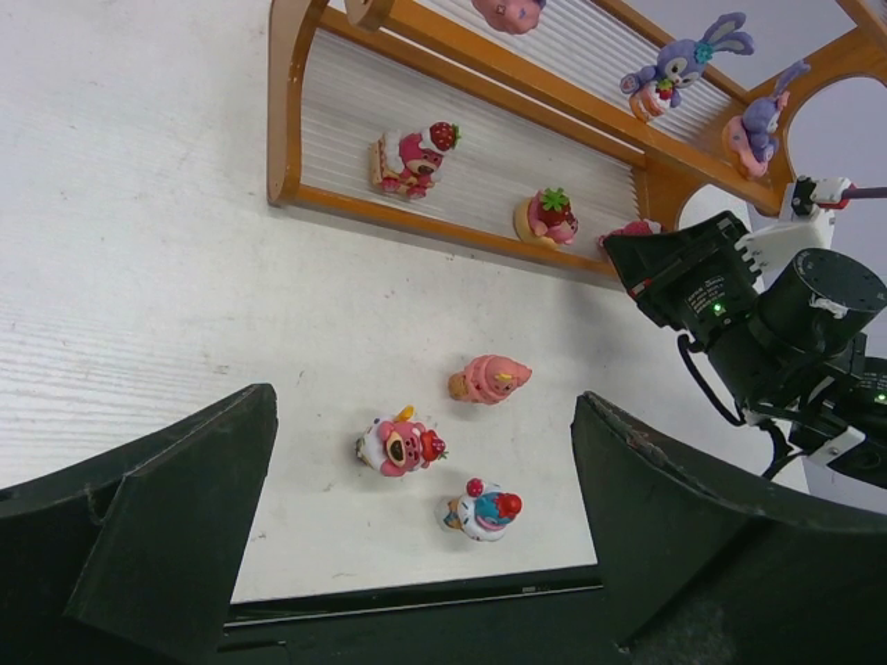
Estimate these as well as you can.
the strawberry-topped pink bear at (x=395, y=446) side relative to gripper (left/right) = left
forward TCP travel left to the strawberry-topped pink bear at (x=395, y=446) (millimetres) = 78
